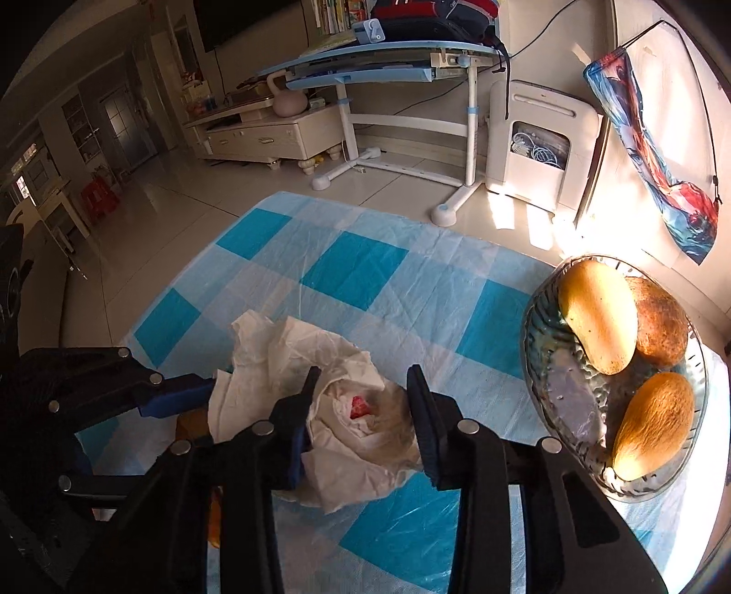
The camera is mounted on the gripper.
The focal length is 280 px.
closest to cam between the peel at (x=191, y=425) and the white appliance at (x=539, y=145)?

the peel

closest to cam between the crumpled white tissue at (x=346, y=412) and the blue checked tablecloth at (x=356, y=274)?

the crumpled white tissue

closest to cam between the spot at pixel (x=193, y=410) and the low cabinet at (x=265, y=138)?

the spot at pixel (x=193, y=410)

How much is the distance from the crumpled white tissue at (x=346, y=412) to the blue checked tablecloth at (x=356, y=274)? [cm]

about 10.1 centimeters

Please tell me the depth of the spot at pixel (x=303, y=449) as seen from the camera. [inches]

about 2.8 inches

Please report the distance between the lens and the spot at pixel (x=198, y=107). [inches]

about 60.7 inches

